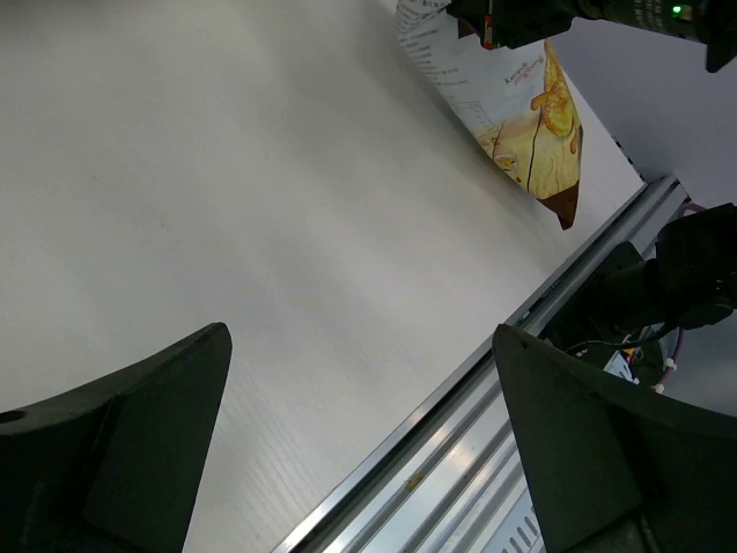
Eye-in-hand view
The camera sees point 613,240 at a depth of 53 cm.
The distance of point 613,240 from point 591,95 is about 27 cm.
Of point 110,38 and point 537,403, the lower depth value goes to point 537,403.
